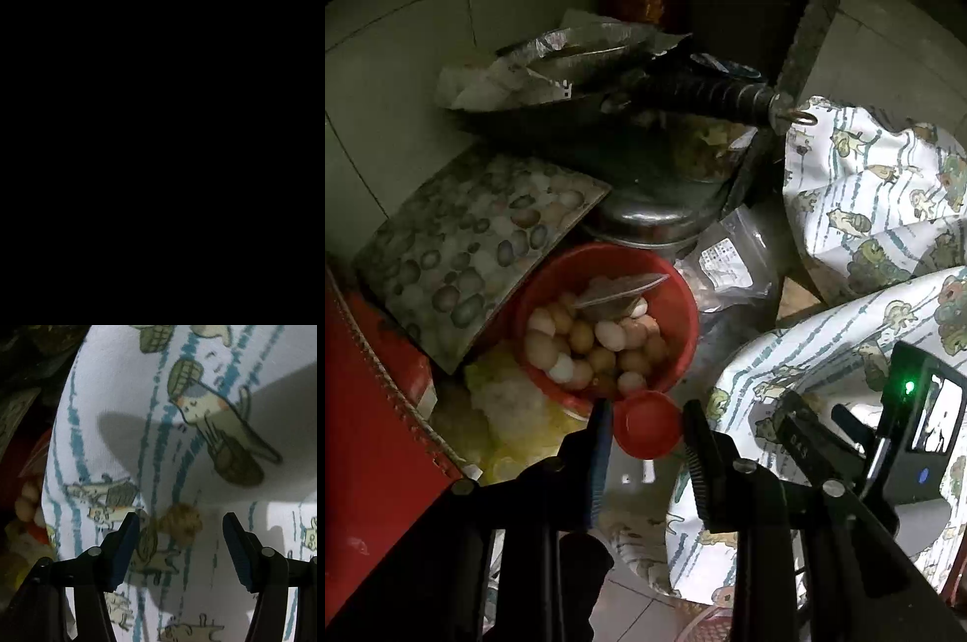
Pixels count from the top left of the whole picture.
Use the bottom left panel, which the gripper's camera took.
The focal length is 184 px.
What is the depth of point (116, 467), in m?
0.09
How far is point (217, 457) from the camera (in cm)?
7.1
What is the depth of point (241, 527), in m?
0.09
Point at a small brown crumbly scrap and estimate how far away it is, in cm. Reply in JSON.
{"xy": [184, 521], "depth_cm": 13.0}
